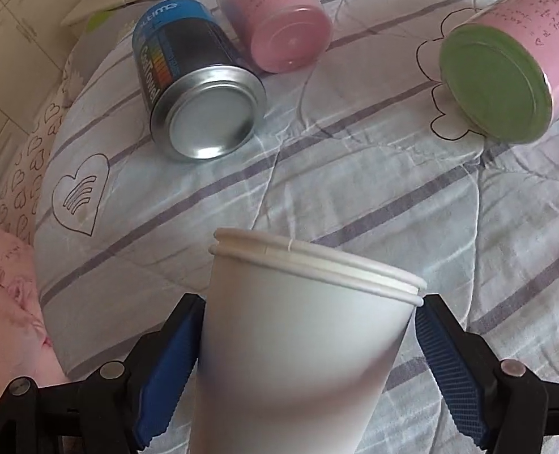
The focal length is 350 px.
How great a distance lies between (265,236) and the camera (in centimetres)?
8.6

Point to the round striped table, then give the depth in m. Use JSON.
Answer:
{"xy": [515, 231], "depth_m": 0.134}

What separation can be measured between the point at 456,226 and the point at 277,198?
0.09 m

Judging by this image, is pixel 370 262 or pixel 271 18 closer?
pixel 370 262

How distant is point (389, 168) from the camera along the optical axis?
0.547ft

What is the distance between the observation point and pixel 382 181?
0.543 feet

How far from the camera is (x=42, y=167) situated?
1031 mm

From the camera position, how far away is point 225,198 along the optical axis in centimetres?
18.8

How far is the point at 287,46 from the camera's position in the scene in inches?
7.60

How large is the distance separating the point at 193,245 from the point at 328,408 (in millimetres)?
118

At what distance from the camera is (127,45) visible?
0.991 feet

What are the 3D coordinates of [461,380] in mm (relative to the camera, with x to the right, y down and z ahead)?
(43, 38, 71)

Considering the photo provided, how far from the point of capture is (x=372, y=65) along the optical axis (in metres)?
0.20

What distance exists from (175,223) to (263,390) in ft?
0.41

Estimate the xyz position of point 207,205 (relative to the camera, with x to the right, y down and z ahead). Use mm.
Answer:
(-39, -11, 189)

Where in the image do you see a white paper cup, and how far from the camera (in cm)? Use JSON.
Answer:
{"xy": [300, 384], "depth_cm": 8.4}

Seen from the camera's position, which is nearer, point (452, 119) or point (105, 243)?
point (452, 119)

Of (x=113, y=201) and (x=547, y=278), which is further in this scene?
(x=113, y=201)

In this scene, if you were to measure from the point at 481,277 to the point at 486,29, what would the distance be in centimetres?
10.9
